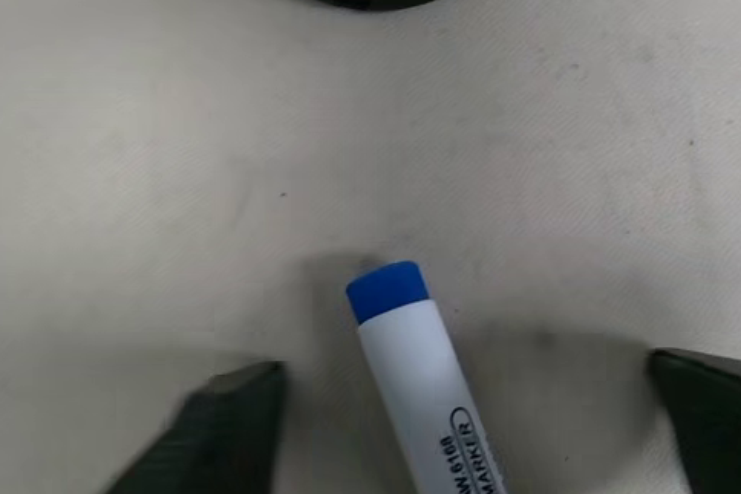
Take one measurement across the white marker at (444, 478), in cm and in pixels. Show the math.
Real size ≈ 1.3 cm
Endpoints: (416, 489), (494, 460)
Size in pixels = √((494 − 416)² + (489 − 460)²) = 83 px
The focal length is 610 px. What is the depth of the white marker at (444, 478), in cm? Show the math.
Distance = focal length × real size ÷ size in pixels = 610 × 1.3 ÷ 83 = 9.6 cm
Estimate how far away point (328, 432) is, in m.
0.108
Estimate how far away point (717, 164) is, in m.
0.113
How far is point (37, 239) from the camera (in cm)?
11.4
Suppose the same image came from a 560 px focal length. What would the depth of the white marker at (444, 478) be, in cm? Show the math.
Distance = focal length × real size ÷ size in pixels = 560 × 1.3 ÷ 83 = 8.8 cm
